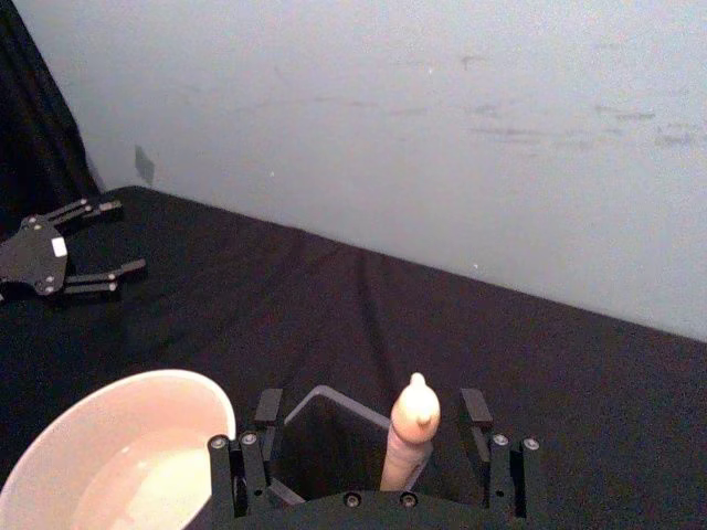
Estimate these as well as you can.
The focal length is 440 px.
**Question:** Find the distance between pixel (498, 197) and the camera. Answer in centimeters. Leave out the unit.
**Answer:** 41.1

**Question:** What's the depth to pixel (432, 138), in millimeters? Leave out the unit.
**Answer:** 420

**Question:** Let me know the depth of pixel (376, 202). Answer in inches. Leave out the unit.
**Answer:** 19.9

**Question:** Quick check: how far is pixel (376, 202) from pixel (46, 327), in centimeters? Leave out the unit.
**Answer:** 39.5

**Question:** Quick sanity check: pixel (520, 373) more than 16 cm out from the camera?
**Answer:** Yes.

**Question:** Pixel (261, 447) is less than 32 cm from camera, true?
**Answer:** Yes.

